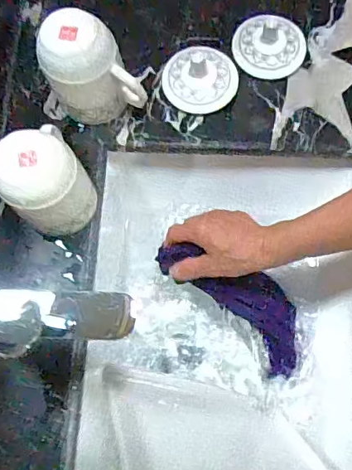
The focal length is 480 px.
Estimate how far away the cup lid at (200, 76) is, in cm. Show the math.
Opposite edges: (161, 81), (239, 81)
Real size ≈ 9.0 cm
Size in pixels = 239 - 161 = 78 px
Depth = focal length × real size / size in pixels = 480 × 9.0 / 78 = 55.4 cm
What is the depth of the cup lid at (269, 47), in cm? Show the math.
Opposite edges: (230, 47), (306, 47)
Real size ≈ 8.9 cm
Size in pixels = 306 - 230 = 76 px
Depth = focal length × real size / size in pixels = 480 × 8.9 / 76 = 56.2 cm
